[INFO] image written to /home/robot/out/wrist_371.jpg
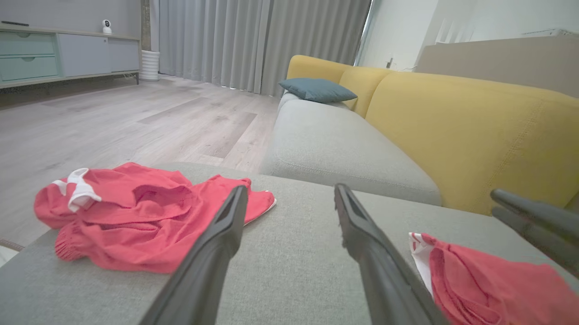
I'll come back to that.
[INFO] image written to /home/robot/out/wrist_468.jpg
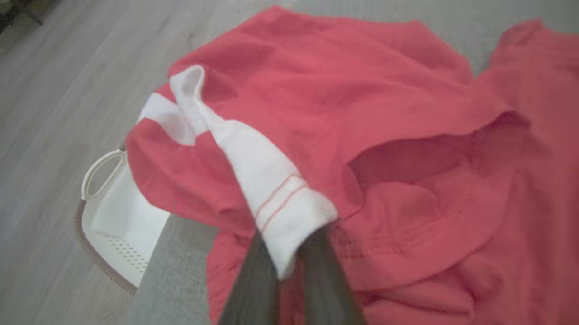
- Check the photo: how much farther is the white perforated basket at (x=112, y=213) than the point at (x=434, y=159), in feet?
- 1.1 ft
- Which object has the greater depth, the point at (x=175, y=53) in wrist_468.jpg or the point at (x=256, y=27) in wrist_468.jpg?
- the point at (x=175, y=53) in wrist_468.jpg
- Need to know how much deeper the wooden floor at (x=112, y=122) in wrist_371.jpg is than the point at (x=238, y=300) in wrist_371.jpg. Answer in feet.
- 4.1 ft
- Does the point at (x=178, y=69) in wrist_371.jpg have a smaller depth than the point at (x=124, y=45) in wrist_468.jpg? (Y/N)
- N
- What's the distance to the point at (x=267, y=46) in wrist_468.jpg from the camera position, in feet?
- 0.4 ft
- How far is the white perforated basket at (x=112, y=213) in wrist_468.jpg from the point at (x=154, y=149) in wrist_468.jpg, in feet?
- 1.4 ft
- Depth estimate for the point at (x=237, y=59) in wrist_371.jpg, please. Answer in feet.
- 11.2 ft
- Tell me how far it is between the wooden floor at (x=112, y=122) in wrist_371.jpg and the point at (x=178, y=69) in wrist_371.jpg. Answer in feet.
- 8.2 ft
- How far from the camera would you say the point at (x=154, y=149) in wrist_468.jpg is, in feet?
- 0.4 ft
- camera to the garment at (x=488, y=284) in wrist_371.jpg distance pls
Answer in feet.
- 0.7 ft
